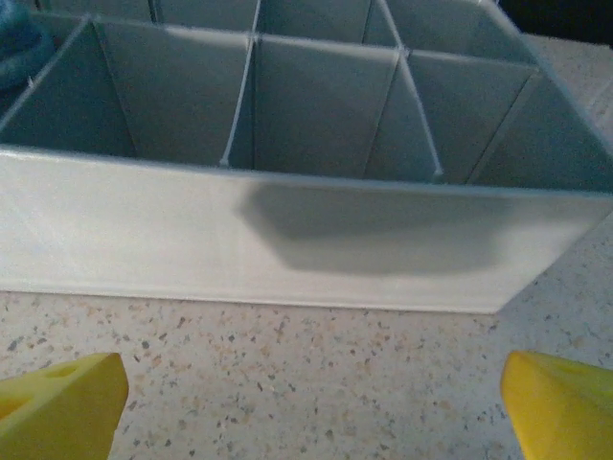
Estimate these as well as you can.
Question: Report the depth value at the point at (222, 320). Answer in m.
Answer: 0.155 meters.

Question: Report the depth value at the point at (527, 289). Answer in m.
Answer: 0.181 meters.

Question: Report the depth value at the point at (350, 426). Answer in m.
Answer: 0.135 meters.

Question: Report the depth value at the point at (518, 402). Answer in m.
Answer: 0.087 meters.

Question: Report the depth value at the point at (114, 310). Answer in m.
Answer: 0.153 meters.

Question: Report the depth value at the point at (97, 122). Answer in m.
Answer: 0.147 meters.

